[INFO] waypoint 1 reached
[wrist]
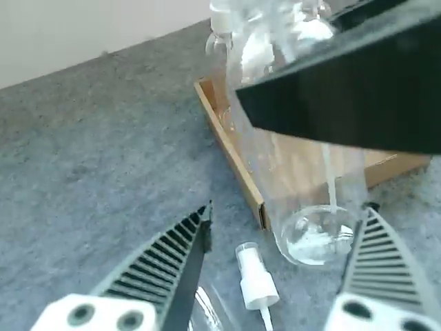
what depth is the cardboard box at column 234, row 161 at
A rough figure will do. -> Estimated at 23 centimetres.
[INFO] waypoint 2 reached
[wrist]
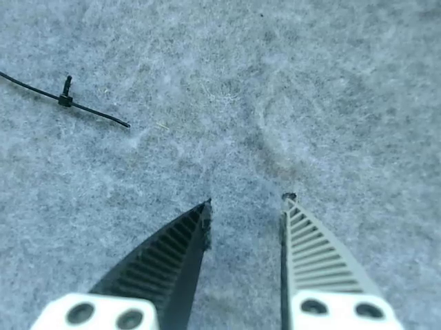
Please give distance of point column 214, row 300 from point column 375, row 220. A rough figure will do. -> roughly 8 centimetres
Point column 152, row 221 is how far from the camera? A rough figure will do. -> Approximately 16 centimetres.
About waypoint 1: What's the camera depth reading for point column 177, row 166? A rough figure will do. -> Around 29 centimetres.
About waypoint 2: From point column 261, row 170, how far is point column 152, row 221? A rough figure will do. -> About 6 centimetres apart.
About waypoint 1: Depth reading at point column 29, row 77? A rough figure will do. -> Close to 42 centimetres.
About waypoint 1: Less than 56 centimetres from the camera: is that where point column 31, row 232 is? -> yes
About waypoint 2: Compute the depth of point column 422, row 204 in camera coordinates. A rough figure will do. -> It's 14 centimetres away.
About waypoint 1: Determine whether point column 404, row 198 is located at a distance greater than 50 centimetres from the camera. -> no
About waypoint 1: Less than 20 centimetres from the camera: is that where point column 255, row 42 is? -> yes
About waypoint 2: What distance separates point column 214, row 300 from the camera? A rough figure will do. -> About 15 centimetres.
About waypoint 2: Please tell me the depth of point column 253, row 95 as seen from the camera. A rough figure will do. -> Looks like 16 centimetres.
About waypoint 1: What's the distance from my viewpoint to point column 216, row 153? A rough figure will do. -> Depth: 29 centimetres.
